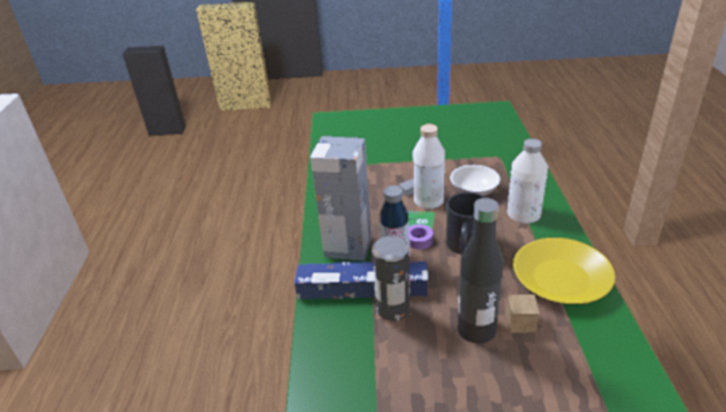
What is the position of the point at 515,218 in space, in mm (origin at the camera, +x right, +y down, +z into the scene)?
(293, 25, 1070)

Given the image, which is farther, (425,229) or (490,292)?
(425,229)

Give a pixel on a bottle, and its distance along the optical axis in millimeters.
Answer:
(480,278), 757 millimeters

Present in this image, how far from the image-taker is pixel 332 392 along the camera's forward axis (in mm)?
781

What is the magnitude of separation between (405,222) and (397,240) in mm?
106

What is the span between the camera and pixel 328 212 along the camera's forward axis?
95.8 cm

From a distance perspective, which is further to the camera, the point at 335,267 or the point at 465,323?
the point at 335,267

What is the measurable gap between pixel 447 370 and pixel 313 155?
1.267 feet

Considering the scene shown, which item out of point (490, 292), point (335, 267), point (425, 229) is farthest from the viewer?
point (425, 229)

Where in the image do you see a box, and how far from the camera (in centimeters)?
(350,280), 91.1 centimeters

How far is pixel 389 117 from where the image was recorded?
1.466m

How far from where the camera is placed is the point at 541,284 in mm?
918

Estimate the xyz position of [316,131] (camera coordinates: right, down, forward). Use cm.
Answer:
(-11.5, -18.6, 142.7)

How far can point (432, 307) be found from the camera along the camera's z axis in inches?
35.40

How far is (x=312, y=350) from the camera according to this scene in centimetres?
84.5

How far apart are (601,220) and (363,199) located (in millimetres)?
1957

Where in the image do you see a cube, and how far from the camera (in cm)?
[522, 314], 82.1 cm

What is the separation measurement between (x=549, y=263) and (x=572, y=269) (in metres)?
0.039

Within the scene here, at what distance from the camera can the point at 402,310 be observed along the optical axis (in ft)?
2.844

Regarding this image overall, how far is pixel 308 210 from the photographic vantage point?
3.756 ft
